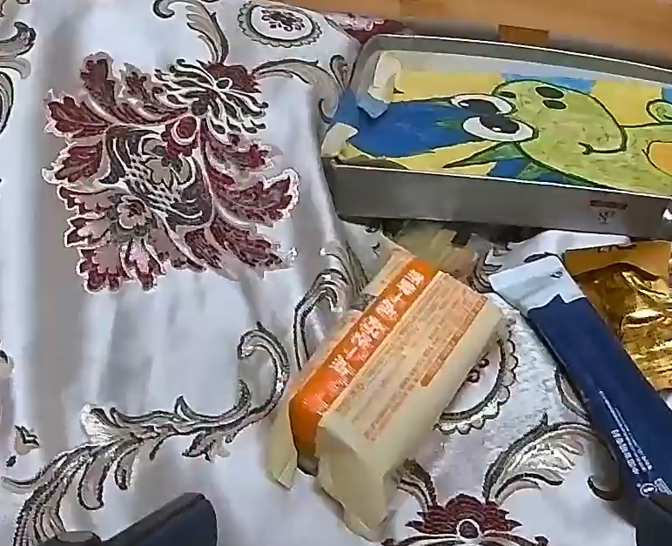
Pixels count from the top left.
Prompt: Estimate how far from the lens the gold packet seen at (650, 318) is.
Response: 31.6 cm

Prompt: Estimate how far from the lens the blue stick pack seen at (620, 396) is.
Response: 28.2 cm

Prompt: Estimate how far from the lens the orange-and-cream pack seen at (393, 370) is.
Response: 25.9 cm

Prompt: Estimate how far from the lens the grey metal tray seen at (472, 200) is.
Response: 38.0 cm

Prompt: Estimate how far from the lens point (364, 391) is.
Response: 25.1 cm

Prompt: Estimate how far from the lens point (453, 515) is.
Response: 26.0 cm

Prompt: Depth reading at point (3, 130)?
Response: 32.5 cm

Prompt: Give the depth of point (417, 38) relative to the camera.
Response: 56.5 cm

